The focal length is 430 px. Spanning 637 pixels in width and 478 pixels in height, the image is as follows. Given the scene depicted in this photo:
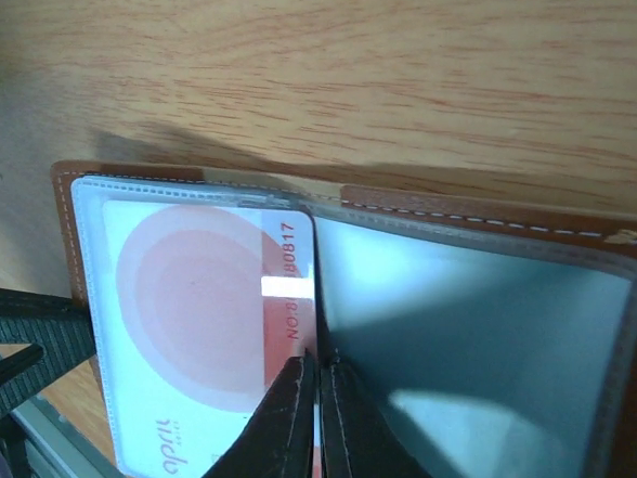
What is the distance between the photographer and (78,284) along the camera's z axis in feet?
0.46

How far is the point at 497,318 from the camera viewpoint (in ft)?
0.23

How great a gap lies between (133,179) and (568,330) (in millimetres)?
99

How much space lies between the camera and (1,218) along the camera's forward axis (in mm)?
209

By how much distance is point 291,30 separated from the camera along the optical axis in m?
0.09

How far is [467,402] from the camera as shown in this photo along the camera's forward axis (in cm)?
7.8

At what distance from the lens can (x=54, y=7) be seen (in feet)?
0.44

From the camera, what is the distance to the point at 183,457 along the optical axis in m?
0.12

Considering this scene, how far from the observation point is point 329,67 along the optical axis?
0.08 meters

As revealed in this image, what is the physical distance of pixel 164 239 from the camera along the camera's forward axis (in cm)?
10.5

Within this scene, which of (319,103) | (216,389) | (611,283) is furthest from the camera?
(216,389)

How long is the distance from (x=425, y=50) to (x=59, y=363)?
14.2 cm

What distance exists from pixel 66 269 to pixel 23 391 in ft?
0.19

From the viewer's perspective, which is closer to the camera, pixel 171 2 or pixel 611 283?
pixel 611 283

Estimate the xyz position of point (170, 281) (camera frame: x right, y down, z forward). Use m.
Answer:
(-0.037, 0.011, 0.107)

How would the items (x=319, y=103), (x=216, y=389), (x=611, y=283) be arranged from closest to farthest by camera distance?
(x=611, y=283), (x=319, y=103), (x=216, y=389)

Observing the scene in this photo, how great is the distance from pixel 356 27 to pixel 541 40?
31mm

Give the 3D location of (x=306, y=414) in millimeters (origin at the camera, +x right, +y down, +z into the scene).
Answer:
(-2, 30, 72)

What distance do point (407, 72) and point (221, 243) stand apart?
5.3 cm

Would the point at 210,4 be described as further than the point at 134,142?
No

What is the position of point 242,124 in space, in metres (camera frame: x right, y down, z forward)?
(-0.018, -0.027, 0.099)

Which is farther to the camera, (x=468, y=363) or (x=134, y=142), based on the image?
(x=134, y=142)

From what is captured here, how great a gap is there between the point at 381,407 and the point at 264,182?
5.5 centimetres
